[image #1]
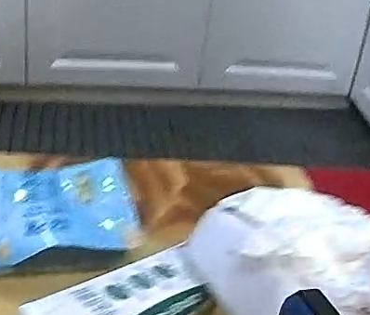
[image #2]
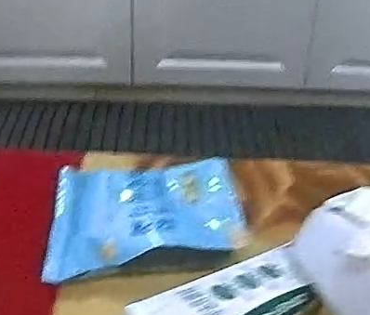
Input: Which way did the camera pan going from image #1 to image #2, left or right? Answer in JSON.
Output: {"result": "left"}
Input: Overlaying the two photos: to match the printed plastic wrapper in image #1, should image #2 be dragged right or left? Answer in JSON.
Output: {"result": "left"}
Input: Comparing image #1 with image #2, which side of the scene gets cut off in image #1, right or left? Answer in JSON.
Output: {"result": "left"}
